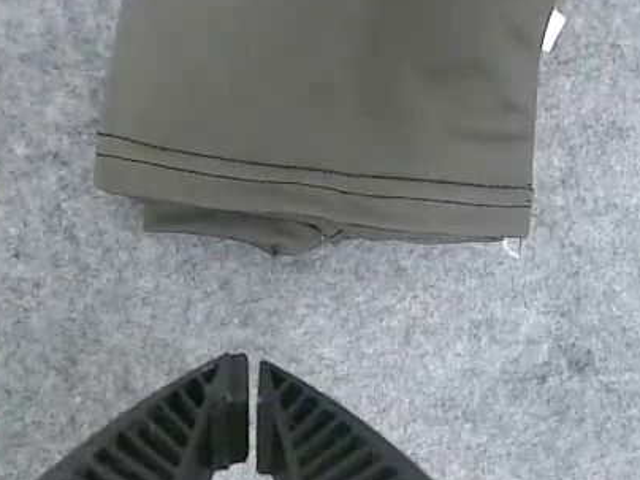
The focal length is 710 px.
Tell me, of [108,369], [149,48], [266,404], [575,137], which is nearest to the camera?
[266,404]

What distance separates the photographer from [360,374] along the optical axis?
0.968 feet

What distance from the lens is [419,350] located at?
0.986 ft

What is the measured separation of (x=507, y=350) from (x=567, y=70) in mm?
120

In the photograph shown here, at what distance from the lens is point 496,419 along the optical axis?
0.31 m

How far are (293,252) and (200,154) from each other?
0.164ft

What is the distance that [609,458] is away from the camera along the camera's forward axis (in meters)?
0.33

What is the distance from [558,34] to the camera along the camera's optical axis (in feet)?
0.89

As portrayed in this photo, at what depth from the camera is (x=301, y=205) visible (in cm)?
25.0

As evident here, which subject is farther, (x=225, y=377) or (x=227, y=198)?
(x=227, y=198)

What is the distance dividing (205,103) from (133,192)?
3.9cm

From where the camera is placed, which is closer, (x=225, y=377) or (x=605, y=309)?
(x=225, y=377)

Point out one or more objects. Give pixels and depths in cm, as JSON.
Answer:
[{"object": "folded dark shirt", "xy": [339, 54], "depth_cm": 25.6}]

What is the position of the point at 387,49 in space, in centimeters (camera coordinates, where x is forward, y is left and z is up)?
(25.7, -2.4, 6.8)

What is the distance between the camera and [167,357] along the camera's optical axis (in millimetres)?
274

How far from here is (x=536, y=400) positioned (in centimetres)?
31.6

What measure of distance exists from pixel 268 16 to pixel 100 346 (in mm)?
136

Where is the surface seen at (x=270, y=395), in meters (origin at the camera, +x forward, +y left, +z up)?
(0.123, 0.009, -0.027)
